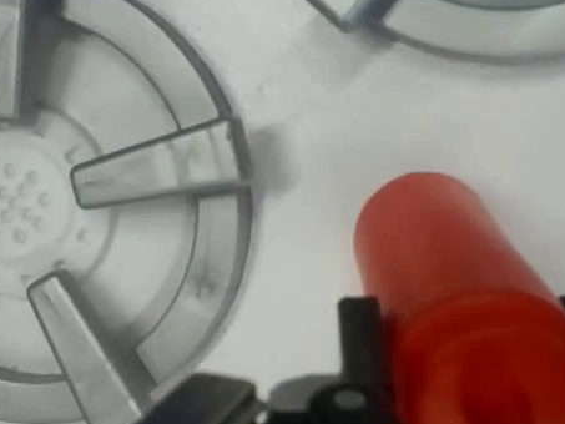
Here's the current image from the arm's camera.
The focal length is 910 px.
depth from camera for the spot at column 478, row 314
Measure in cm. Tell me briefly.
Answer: The depth is 14.5 cm.
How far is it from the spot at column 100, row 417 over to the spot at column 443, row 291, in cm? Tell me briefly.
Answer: 12.6 cm
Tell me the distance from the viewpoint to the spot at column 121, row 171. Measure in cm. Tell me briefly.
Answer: Its depth is about 23.8 cm.
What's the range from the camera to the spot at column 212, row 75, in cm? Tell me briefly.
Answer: Roughly 25.6 cm from the viewpoint.
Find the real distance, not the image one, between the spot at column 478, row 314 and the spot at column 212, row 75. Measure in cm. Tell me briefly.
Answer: Approximately 13.3 cm.
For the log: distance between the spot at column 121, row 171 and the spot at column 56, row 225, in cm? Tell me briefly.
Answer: About 3.1 cm.
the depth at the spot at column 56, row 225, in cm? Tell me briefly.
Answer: About 25.6 cm.
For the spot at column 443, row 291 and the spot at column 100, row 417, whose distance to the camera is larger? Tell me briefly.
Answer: The spot at column 100, row 417, it's more distant.
